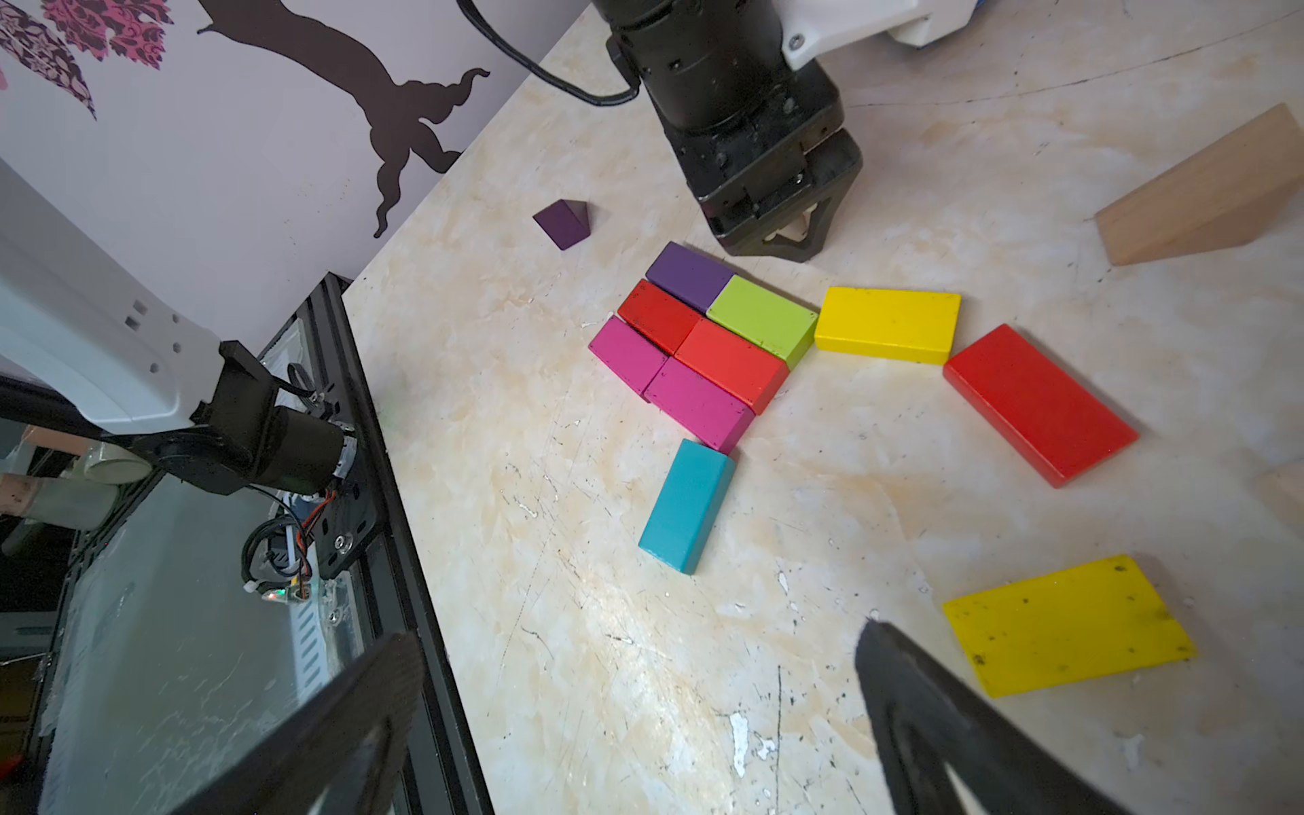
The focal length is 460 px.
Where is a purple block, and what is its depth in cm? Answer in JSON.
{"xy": [685, 273], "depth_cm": 30.4}
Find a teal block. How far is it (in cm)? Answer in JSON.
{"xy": [676, 530], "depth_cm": 24.1}
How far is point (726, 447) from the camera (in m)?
0.252
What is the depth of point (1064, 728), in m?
0.162
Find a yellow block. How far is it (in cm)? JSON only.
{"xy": [1080, 623], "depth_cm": 15.9}
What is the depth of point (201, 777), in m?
0.362
